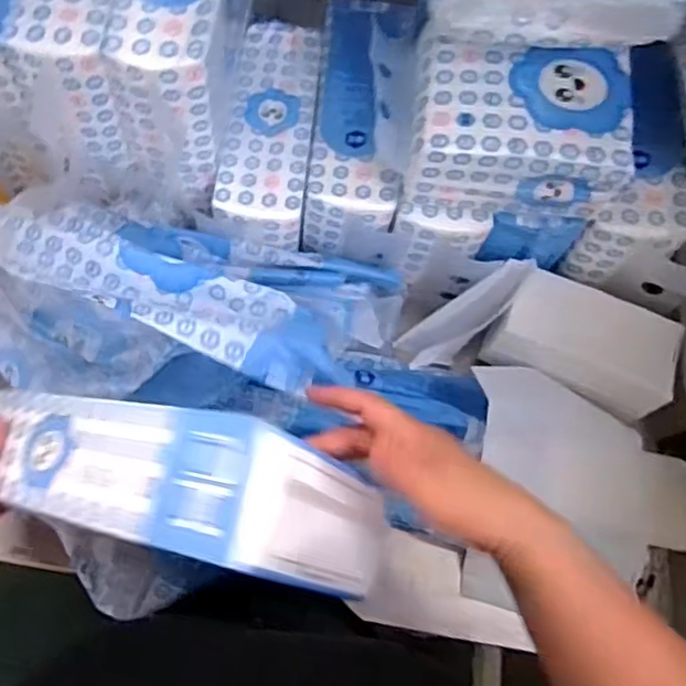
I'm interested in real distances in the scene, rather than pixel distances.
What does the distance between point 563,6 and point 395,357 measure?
363 mm

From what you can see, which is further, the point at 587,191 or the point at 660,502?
the point at 660,502

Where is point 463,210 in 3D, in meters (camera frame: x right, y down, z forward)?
(0.108, -0.128, 0.651)

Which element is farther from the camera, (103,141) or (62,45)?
(103,141)

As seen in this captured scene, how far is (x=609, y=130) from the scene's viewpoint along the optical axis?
580 mm

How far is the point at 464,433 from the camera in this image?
26.03 inches

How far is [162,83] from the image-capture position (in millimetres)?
501

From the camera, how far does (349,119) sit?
0.68m

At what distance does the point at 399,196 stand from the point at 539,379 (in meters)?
0.23

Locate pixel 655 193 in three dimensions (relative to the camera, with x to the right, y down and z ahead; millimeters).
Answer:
(280, -142, 673)

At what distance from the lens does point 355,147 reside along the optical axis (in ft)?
2.20

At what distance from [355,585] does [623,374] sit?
383 millimetres

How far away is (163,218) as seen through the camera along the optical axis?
0.69 metres

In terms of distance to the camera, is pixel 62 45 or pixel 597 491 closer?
pixel 62 45

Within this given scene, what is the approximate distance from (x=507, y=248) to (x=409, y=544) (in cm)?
30.8

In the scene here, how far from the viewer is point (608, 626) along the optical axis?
0.42 metres

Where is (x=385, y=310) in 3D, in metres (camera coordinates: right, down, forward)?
(0.038, -0.036, 0.704)

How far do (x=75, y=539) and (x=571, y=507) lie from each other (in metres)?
0.48

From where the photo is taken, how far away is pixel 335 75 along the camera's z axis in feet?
2.25

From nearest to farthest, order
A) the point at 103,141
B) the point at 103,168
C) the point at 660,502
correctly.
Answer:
the point at 103,141 < the point at 103,168 < the point at 660,502

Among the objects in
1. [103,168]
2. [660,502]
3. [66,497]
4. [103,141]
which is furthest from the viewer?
[660,502]

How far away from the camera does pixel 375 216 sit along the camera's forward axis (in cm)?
65.9

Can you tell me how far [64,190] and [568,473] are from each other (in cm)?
55.7
